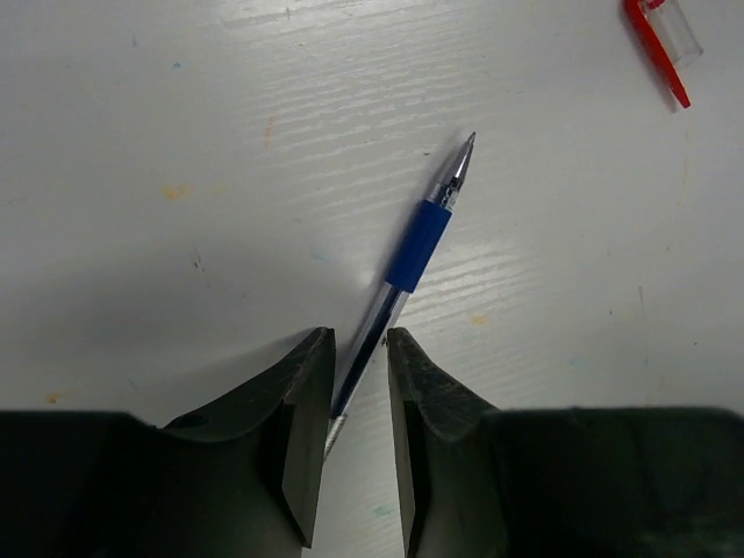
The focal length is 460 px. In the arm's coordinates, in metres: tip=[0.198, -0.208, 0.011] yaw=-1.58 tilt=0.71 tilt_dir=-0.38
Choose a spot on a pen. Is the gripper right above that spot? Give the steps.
Pen: at (433, 215)
Going straight down, the gripper lands at: (354, 331)
Error right in the image ≈ 0.025 m
Error up in the image ≈ 0.038 m
Image right, in the arm's axes = (cos(yaw), sin(yaw)) = (cos(-1.58), sin(-1.58)) = (-0.009, -1.000)
Image up, in the arm's axes = (-sin(yaw), cos(yaw)) = (1.000, -0.009)
Move = error right × image right + error up × image up = 0.025 × (-0.009, -1.000) + 0.038 × (1.000, -0.009) = (0.038, -0.025) m
New position = tip + move = (0.198, -0.208) + (0.038, -0.025) = (0.236, -0.233) m
Length of the move = √(0.038² + (-0.025)²) = 0.045 m
Lined up (within 0.02 m)? 0.045 ≥ 0.02, so no
